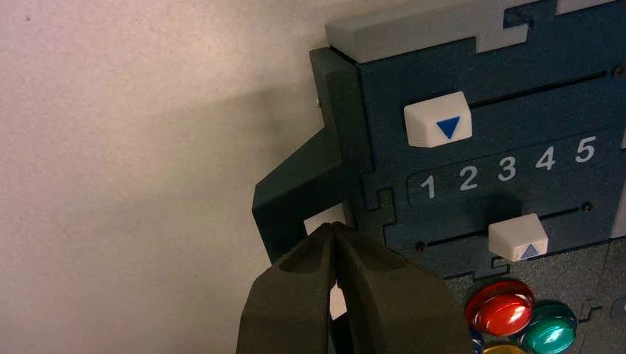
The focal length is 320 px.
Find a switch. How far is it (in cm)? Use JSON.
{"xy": [438, 117], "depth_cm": 9.2}
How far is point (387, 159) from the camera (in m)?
0.11
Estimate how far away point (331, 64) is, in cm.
10.0
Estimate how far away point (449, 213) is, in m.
0.12
